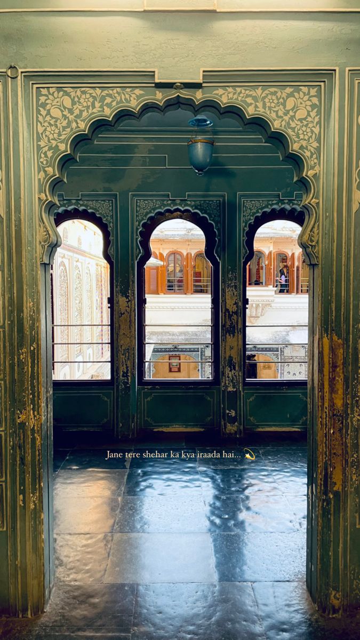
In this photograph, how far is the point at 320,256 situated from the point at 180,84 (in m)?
1.28

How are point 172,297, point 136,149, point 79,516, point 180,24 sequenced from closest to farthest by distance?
point 180,24
point 79,516
point 136,149
point 172,297

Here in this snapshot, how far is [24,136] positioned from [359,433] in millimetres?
2598

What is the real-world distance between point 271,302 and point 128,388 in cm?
1248

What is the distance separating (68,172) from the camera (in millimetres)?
5992

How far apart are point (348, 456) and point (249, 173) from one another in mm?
4245

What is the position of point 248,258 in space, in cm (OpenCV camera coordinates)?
(90, -80, 616)

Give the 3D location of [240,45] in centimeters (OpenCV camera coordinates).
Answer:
(34, -157, 270)

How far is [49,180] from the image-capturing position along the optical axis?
8.99ft

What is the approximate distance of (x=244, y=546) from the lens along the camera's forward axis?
354 cm

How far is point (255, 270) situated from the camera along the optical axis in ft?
59.4

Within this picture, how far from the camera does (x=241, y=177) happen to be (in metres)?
6.09

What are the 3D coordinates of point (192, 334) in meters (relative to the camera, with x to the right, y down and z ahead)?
(0.45, 0.52, 17.44)

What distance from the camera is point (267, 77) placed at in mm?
2707

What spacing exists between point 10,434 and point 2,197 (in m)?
1.38

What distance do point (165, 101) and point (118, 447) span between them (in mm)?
4230

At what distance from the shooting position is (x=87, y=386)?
6141mm

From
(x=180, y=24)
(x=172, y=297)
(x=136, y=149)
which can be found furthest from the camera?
(x=172, y=297)

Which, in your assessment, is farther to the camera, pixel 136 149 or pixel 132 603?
pixel 136 149

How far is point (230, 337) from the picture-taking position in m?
6.13

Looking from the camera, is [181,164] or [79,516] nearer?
[79,516]

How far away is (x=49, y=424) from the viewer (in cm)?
300
